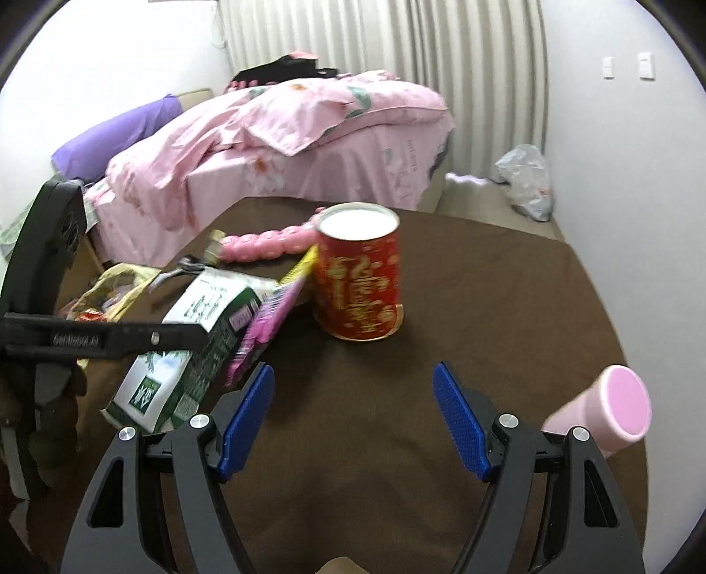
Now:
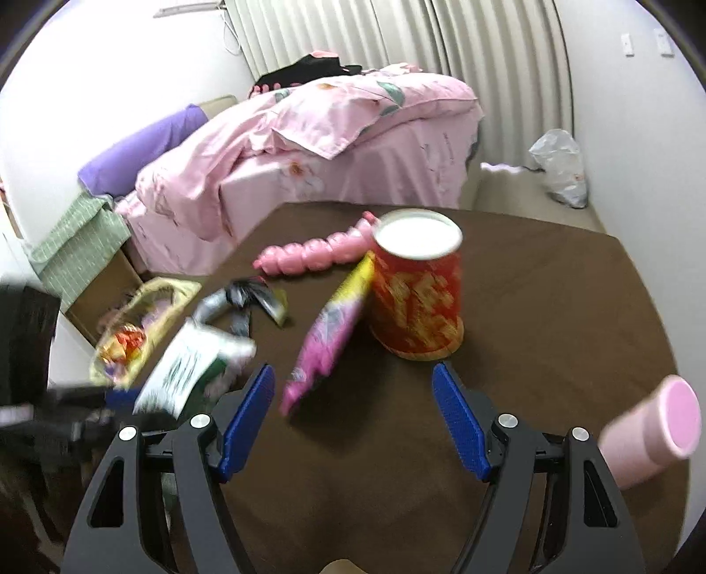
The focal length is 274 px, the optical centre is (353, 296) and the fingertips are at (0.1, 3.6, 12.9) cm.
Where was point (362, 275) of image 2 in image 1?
[307, 261]
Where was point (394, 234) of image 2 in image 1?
[336, 222]
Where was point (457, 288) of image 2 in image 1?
[395, 274]
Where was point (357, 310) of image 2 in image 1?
[298, 292]
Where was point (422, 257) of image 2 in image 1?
[360, 241]
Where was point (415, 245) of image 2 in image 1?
[354, 232]
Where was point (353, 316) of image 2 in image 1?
[294, 298]
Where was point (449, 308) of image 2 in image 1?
[386, 293]
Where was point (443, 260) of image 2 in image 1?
[379, 245]
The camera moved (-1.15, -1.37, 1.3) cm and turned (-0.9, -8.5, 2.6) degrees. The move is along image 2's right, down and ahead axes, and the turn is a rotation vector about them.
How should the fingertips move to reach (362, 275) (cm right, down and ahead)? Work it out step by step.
Match in image 1: (307, 261)
Lens distortion: small
Without the rotation = (307, 261) rotated by (0.9, 8.5, -2.6) degrees = (346, 258)
Parallax in y = 258 − 275 = -17 px
Pixels from centre = 258 − 296 = -38 px
Depth = (focal length × move down − pixels from centre × move ahead) / parallax = (274 × (-1.37) − (-38) × 1.3) / (-17) = (-375.38 − (-49.4)) / (-17) = -325.98 / (-17) = 19.2 cm
Right of the camera = (x − centre x) × depth / focal length = (362 − 353) × 19.2 / 274 = 0.6 cm
Down from the camera = (y − centre y) × depth / focal length = (275 − 296) × 19.2 / 274 = -1.5 cm
From the fingertips = (right, down, depth) − fingertips = (0.6, -1.5, 19.2) − (0.1, 3.6, 12.9) = (0.5, -5.1, 6.3) cm
Would the fingertips close on that exact spot? no
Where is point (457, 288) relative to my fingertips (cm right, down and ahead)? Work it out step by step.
Match in image 1: (395, 274)
Lens distortion: too large to triangulate
Depth by eye ≈ 15.8 cm
Right of the camera ≈ 6.3 cm
Down from the camera ≈ -0.5 cm
From the fingertips = (right, down, depth) − fingertips = (6.3, -0.5, 15.8) − (0.1, 3.6, 12.9) = (6.2, -4.1, 2.9) cm
Would the fingertips close on that exact spot? no
